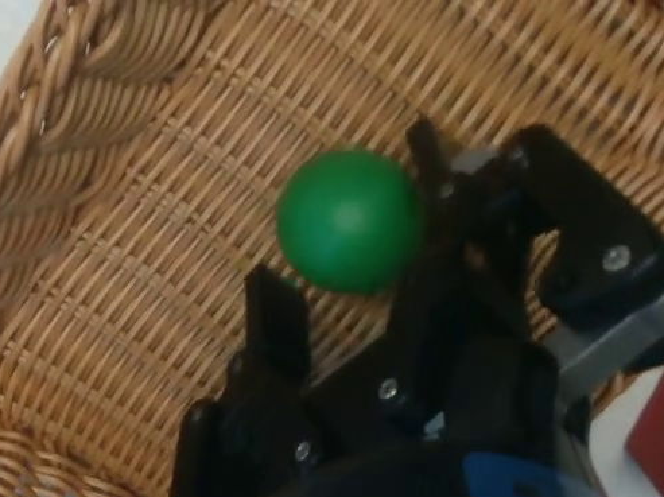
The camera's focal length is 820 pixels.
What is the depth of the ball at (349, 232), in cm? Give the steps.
Actual span ~ 4.2 cm
Endpoints: (349, 150), (349, 292)
Span in pixels = 292 - 150 = 142 px
Depth = focal length * actual span / span in pixels = 820 * 4.2 / 142 = 24.3 cm
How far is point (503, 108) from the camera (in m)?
0.259
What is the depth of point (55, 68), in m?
0.201
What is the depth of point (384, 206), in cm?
23.4
